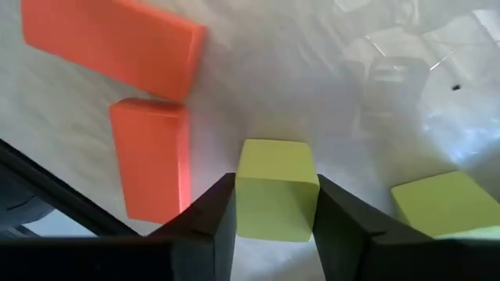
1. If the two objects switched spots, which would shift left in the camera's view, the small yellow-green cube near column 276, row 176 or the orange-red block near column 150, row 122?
the small yellow-green cube
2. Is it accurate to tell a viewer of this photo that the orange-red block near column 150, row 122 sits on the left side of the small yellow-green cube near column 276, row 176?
yes
